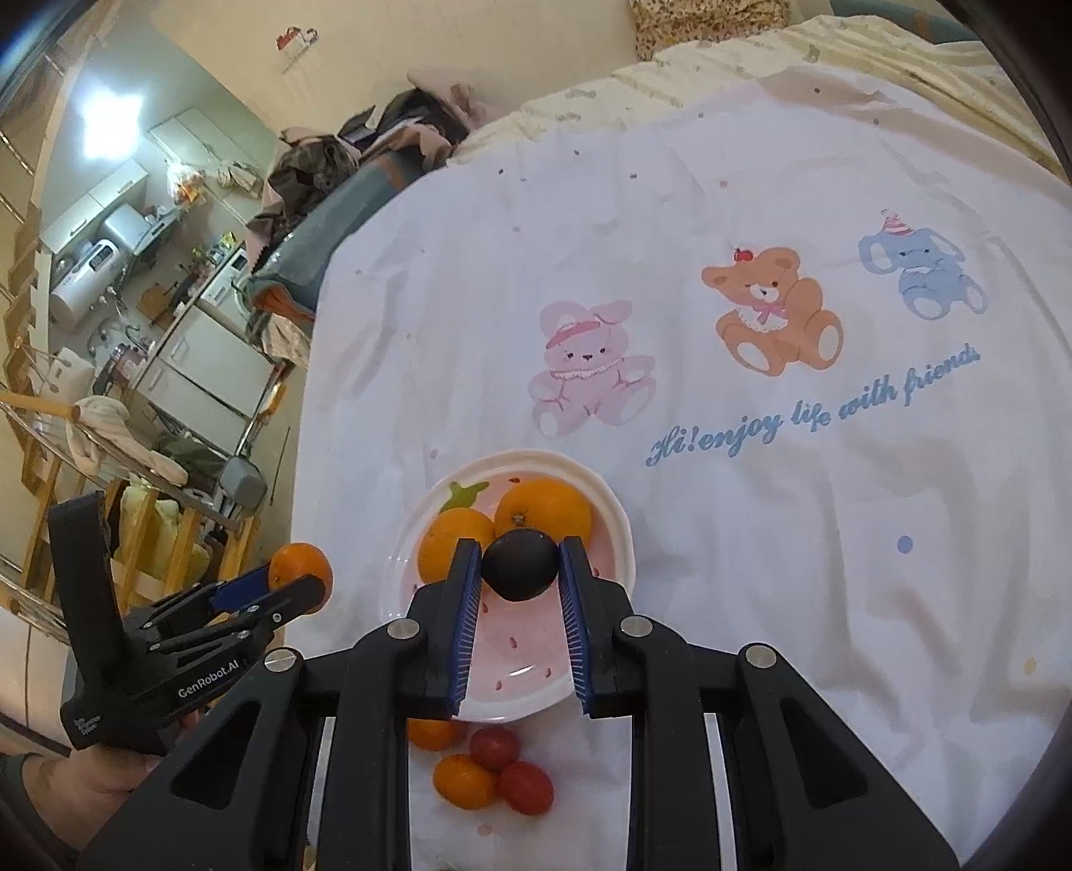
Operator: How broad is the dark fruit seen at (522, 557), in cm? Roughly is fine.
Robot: 2 cm.
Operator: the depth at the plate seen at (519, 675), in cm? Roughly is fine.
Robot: 24 cm.
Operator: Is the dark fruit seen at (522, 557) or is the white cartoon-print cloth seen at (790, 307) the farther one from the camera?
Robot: The white cartoon-print cloth.
